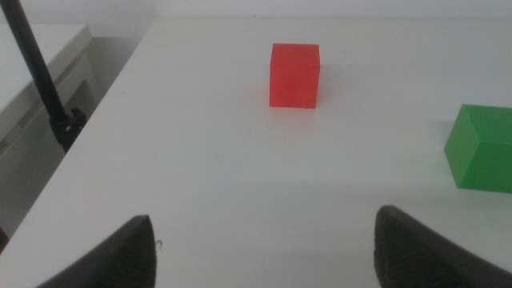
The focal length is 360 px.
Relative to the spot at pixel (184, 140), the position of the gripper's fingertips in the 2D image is lower.
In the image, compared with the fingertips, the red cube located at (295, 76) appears higher.
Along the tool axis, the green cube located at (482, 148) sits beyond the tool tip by 15.5 cm.
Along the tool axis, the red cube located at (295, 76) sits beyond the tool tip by 27.0 cm.
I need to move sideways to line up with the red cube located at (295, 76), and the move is 3.7 cm right.
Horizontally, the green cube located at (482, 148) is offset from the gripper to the right.
